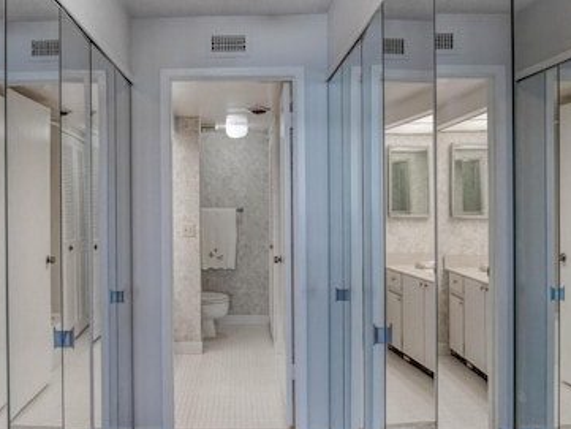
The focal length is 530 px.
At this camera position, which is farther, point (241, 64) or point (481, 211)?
point (241, 64)

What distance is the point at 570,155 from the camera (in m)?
0.86

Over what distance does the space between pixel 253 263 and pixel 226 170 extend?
3.99ft

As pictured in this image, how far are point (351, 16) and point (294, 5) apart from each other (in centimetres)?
66

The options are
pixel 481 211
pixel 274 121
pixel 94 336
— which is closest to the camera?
pixel 481 211

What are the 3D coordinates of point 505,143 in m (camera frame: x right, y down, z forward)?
(0.44, -0.14, 1.12)

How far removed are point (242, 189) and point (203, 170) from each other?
0.55 m

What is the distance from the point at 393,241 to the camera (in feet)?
5.97

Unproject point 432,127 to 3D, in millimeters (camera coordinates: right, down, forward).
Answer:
(405, -243, 1516)

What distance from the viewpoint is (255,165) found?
259 inches

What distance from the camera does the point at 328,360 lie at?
310cm

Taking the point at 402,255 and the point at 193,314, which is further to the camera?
the point at 193,314

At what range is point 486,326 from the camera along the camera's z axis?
1221mm

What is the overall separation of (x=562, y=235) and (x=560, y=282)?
8cm

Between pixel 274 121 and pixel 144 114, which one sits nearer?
pixel 144 114

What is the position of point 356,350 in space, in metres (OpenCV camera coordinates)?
(0.32, 0.63, 2.47)

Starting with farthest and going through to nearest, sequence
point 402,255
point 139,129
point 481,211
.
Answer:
1. point 139,129
2. point 402,255
3. point 481,211

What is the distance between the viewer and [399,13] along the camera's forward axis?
178cm

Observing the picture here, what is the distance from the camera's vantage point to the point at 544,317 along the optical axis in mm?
966

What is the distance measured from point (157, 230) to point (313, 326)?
109 cm

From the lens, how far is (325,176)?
3113mm

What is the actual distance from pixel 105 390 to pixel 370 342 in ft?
4.19

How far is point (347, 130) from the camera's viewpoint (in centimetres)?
261
